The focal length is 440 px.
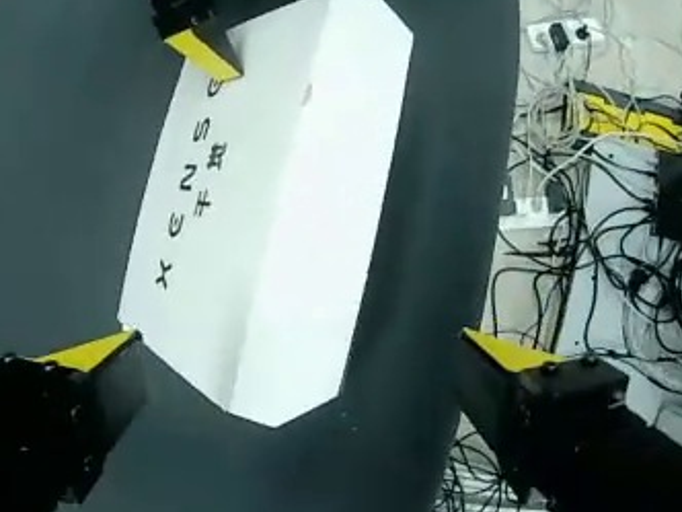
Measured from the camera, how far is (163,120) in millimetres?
311

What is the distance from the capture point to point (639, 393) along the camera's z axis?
2.574 ft

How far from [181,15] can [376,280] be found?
0.612ft

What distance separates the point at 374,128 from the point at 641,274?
0.913 metres

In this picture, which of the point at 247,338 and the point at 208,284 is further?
the point at 208,284

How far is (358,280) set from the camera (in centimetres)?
17.3

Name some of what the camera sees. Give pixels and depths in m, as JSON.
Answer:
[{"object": "lid", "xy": [280, 198], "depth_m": 0.168}]

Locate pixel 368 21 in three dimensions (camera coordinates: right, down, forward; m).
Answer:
(0.014, -0.104, 0.173)

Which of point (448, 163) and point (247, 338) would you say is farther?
point (448, 163)

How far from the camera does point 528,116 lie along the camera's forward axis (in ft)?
3.096

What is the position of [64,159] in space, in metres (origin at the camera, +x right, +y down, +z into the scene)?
(-0.254, -0.082, 0.333)

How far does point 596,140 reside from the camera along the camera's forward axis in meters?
0.860

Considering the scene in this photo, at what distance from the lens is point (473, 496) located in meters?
0.893

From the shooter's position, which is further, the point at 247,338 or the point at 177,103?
the point at 177,103

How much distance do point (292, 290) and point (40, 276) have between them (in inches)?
11.98

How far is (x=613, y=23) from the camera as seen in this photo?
92.0 centimetres

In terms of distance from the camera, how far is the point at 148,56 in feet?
1.052

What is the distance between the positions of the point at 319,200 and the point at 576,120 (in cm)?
97.5
